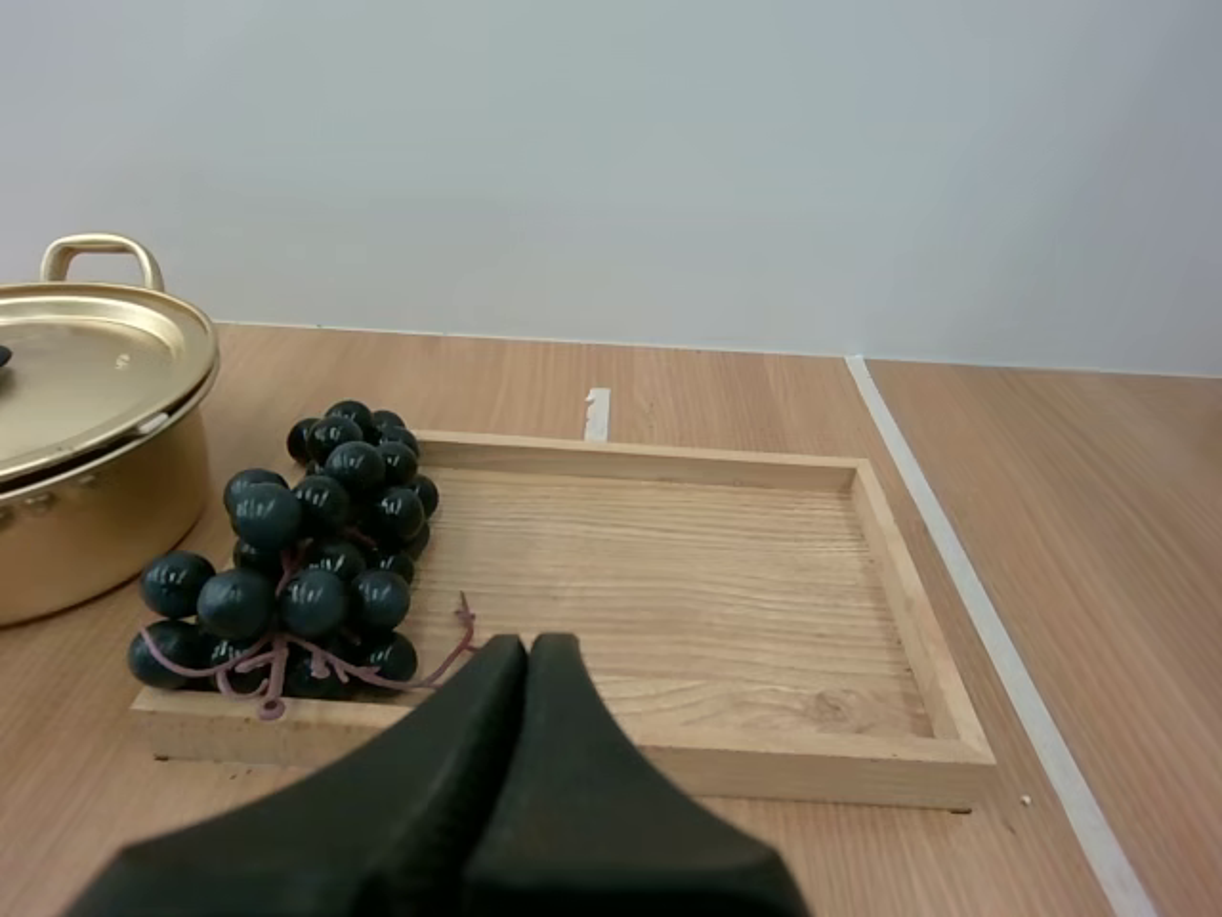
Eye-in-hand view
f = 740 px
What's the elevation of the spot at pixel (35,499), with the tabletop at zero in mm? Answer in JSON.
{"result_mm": 61}

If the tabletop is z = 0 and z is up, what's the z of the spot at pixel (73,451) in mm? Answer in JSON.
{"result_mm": 75}

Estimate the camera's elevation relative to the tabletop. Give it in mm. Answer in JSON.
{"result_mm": 219}

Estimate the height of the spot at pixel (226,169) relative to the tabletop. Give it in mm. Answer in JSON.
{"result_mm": 98}

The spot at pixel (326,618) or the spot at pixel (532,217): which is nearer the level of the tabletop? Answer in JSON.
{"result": "spot at pixel (326,618)"}

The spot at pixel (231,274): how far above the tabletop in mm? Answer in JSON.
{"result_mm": 34}

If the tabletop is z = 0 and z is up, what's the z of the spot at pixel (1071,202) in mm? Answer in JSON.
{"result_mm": 107}

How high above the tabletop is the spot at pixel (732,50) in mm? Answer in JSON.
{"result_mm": 173}

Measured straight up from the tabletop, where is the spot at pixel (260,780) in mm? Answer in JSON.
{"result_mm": 0}

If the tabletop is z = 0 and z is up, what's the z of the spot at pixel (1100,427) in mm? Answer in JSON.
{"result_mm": 0}

